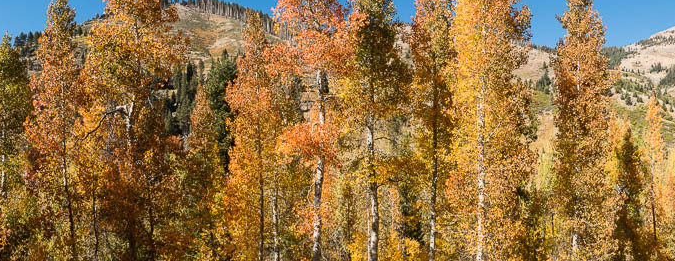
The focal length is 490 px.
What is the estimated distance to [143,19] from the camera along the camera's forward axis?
13.6 m

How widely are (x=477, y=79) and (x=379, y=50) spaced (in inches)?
154

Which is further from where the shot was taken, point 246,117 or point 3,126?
point 3,126

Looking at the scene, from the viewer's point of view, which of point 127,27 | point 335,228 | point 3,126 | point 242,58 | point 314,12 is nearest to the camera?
point 127,27

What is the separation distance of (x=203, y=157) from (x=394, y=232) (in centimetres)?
1318

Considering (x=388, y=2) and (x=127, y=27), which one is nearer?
(x=127, y=27)

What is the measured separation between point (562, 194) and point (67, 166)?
1713 cm

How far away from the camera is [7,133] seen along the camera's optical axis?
1116 inches

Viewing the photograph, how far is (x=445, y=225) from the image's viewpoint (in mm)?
15329

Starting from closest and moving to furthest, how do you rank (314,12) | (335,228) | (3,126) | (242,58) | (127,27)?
(127,27) < (314,12) < (242,58) < (335,228) < (3,126)

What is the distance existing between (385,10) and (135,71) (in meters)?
7.92

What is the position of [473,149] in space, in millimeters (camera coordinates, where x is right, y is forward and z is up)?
(4050, 13834, -537)

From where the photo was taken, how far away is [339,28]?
1589cm

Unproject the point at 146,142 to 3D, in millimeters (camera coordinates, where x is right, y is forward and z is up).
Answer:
(-4706, 13740, -294)

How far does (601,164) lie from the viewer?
17475 millimetres

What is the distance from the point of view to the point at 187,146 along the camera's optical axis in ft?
64.6

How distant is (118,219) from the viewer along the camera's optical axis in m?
13.5

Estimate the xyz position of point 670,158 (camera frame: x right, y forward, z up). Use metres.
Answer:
(43.76, 57.77, -3.61)

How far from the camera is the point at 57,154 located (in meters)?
17.4

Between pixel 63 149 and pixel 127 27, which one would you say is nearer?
pixel 127 27

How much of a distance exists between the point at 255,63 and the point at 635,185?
60.4 feet

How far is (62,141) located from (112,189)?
555cm

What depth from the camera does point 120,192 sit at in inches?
527
